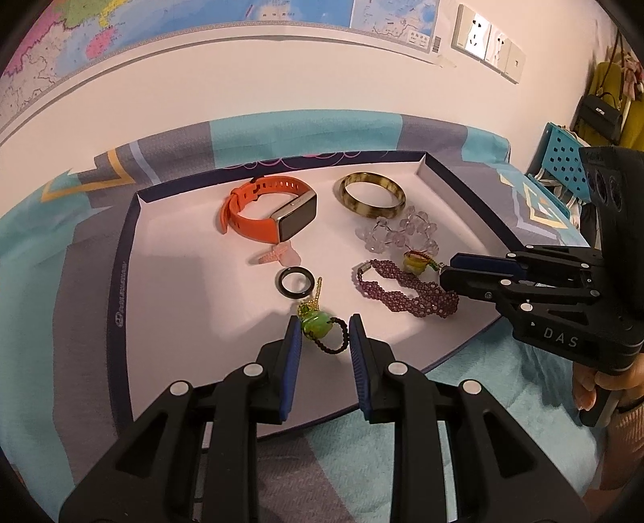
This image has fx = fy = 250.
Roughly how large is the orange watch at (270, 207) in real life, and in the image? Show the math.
True size ≈ 6.8 cm
Opposite edges: (227, 198), (314, 218)
Size in the image = √((314 − 227)² + (218 − 198)²) = 89 px
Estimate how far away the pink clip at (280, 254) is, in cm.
16.9
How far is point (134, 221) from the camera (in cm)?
14.4
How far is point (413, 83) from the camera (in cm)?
27.2
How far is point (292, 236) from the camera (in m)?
0.174
